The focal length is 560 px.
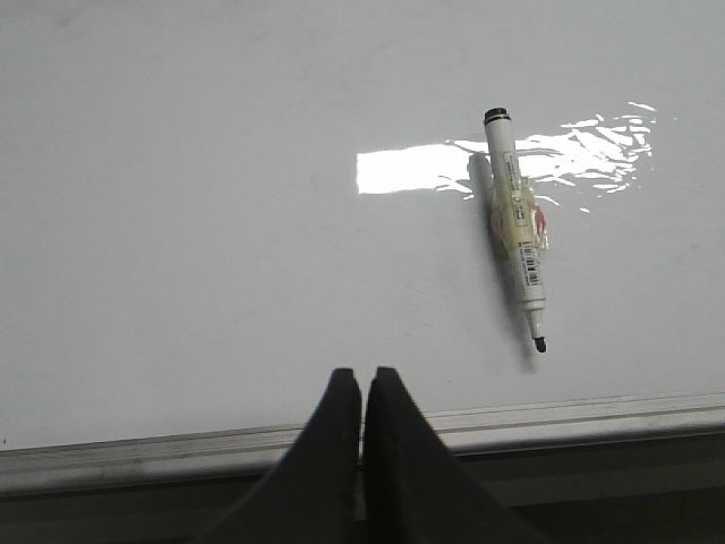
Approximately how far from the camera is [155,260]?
311 millimetres

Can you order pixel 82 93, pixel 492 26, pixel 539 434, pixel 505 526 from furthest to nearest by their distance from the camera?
pixel 492 26
pixel 82 93
pixel 539 434
pixel 505 526

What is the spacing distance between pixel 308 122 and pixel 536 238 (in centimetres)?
15.3

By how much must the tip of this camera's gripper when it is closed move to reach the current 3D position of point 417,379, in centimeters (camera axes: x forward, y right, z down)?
(17.7, 2.9, 3.5)

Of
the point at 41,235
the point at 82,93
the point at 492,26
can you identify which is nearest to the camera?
the point at 41,235

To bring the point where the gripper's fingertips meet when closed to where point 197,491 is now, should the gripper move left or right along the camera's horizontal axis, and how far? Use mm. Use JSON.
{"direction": "left", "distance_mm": 80}

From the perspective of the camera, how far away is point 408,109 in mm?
352

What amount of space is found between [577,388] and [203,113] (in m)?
0.267

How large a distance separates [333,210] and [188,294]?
0.093 m

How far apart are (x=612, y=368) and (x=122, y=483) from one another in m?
0.252

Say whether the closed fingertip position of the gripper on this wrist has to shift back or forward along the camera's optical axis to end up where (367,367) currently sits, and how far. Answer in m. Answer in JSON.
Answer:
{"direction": "forward", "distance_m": 0.178}

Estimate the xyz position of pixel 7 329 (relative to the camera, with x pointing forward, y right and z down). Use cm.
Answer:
(29.5, -18.6, 4.2)

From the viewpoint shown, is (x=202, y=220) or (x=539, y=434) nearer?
(x=539, y=434)

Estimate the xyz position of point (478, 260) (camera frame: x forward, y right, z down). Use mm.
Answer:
(317, 66, 6)

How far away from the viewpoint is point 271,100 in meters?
0.350

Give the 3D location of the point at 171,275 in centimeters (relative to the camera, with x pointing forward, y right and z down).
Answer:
(30.8, -10.5, 1.5)

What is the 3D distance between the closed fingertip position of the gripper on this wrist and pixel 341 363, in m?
0.181

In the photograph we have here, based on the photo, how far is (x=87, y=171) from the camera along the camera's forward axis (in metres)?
0.328

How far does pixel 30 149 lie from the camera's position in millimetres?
332

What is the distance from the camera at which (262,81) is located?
0.355m

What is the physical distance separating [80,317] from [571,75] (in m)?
0.328

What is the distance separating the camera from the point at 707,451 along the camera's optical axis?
298mm

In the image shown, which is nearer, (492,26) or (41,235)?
(41,235)

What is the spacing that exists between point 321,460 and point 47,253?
0.287 metres

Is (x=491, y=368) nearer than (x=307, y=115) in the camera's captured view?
Yes

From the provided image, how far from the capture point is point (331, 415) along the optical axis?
91 millimetres

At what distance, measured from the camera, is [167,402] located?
28.5cm
